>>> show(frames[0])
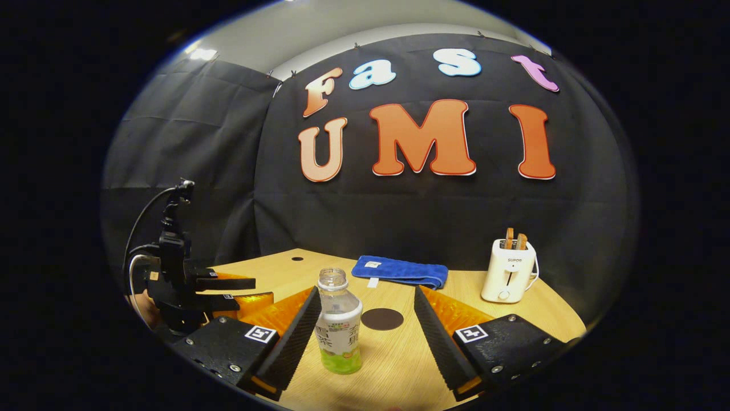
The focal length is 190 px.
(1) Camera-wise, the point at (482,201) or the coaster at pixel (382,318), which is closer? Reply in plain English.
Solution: Between the point at (482,201) and the coaster at pixel (382,318), the lens is nearest to the coaster at pixel (382,318).
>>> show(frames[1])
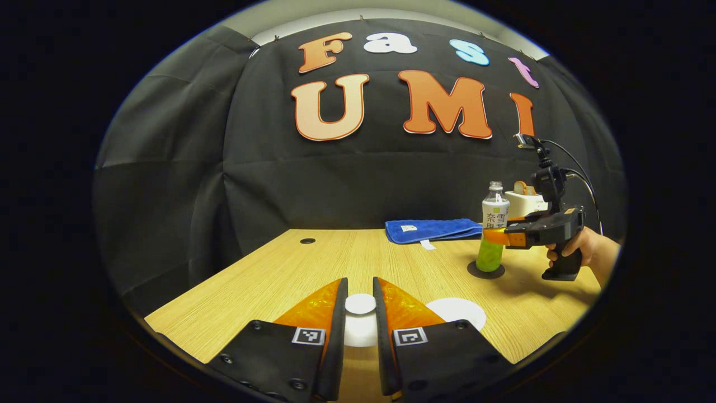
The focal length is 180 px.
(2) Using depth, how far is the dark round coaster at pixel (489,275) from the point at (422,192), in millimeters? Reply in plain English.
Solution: The segment joining the dark round coaster at pixel (489,275) and the point at (422,192) has a length of 420mm.
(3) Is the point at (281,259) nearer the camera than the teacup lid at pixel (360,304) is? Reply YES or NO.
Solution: NO
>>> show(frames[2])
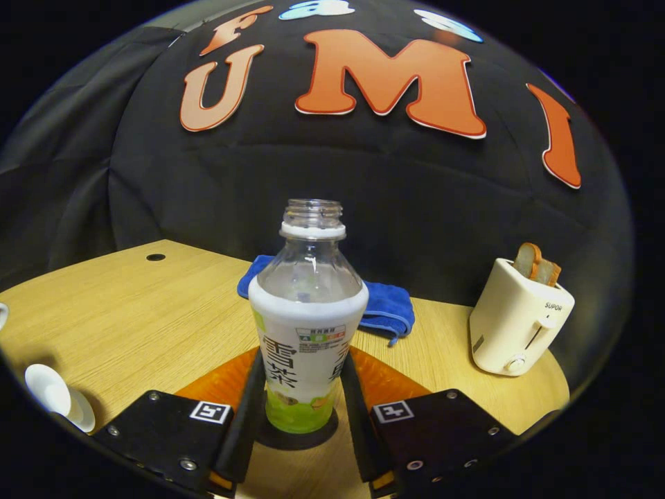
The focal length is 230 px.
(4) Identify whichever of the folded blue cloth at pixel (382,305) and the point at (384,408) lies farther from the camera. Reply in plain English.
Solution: From the camera's viewpoint, the farther of the folded blue cloth at pixel (382,305) and the point at (384,408) is the folded blue cloth at pixel (382,305).
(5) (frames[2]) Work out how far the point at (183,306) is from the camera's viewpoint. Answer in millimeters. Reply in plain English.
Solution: Measured from the camera, the point at (183,306) is 282mm away.
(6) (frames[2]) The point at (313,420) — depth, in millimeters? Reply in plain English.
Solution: Looking through the camera, the point at (313,420) is about 117mm away.
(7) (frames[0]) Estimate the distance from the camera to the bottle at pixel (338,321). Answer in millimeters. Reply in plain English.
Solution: The distance between the lens and the bottle at pixel (338,321) is 139mm.
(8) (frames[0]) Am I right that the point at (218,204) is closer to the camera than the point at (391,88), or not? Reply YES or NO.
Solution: NO
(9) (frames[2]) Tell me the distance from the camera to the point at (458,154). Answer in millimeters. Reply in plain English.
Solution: Measured from the camera, the point at (458,154) is 297mm away.
